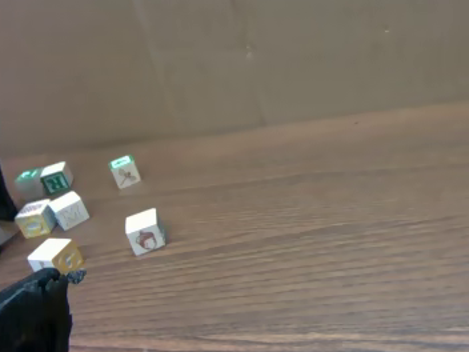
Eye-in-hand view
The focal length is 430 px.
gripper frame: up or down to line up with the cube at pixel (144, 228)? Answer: Down.
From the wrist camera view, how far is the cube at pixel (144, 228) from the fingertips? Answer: 35.8 cm.
